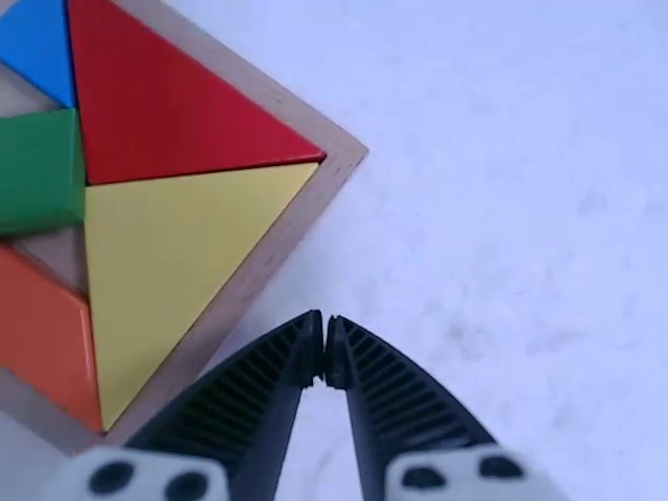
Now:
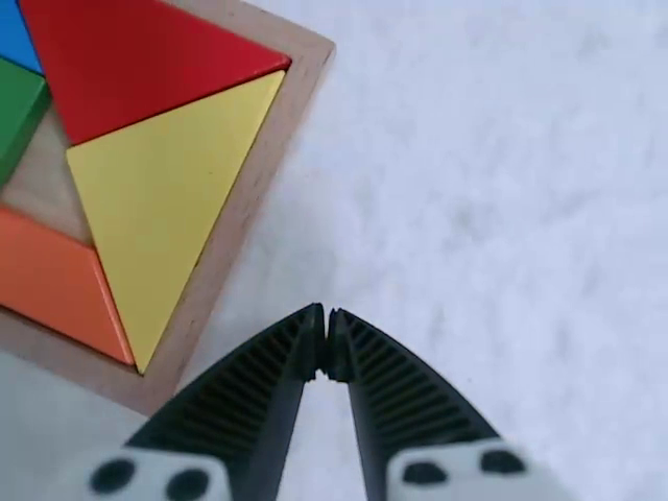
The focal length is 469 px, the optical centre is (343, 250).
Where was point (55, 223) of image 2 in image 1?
[51, 258]
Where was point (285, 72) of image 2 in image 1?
[319, 164]
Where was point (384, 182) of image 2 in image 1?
[389, 283]
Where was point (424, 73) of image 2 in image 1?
[442, 192]
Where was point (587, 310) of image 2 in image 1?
[554, 443]
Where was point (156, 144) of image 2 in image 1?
[179, 203]
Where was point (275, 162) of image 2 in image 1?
[292, 244]
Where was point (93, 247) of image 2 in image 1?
[86, 291]
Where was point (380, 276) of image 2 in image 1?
hidden
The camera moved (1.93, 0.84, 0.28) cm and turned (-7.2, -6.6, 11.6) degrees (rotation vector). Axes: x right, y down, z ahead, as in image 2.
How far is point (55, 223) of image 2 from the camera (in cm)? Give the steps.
Same point in image 1: (51, 258)
Lens distortion: small
With the camera's turn undone = (51, 258) rotated by (7.2, 6.6, -11.6) degrees = (123, 250)
Shift in x = 123 - 55 = 68 px
Pixels from centre = 123 - 343 = -220 px
Depth = (focal length × move right - pixels from centre × move ahead) / shift = (469 × 1.93 - (-220) × 0.28) / 68 = (905.17 - (-61.6)) / 68 = 966.77 / 68 = 14.2 cm
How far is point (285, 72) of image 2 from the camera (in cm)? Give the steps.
Same point in image 1: (319, 164)
Lens distortion: small
With the camera's turn undone = (319, 164) rotated by (7.2, 6.6, -11.6) degrees = (349, 103)
Shift in x = 349 - 285 = 64 px
Pixels from centre = 349 - 343 = 6 px
Depth = (focal length × move right - pixels from centre × move ahead) / shift = (469 × 1.93 - 6 × 0.28) / 64 = (905.17 - 1.68) / 64 = 903.49 / 64 = 14.1 cm
